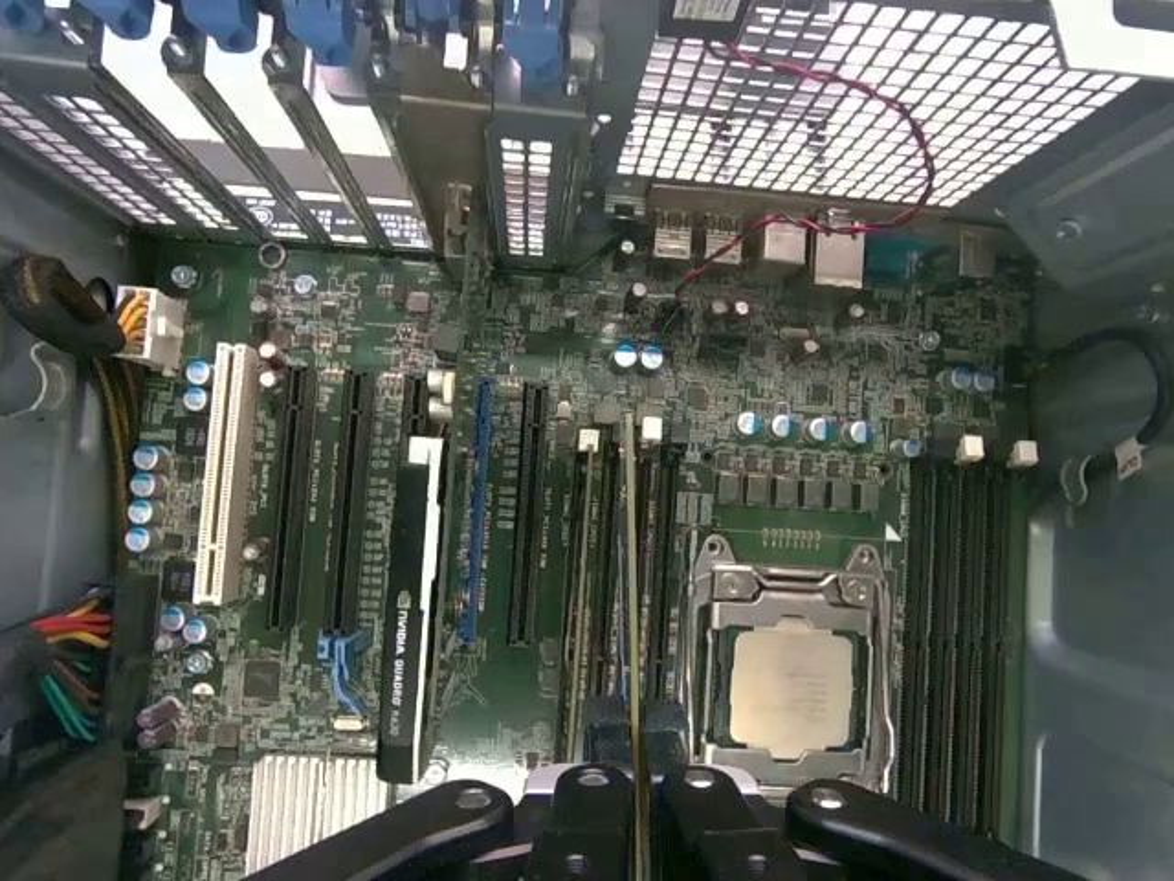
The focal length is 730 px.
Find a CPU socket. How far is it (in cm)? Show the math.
Location: (793, 681)
Edge pixels: (687, 666), (888, 663)
Size in pixels = √((888 − 687)² + (666 − 663)²) = 201 px
Actual size ≈ 7.3 cm
Depth = focal length × actual size / size in pixels = 730 × 7.3 / 201 = 26.5 cm
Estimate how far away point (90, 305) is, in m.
0.210
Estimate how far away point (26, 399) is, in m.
0.202
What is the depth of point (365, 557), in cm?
24.8
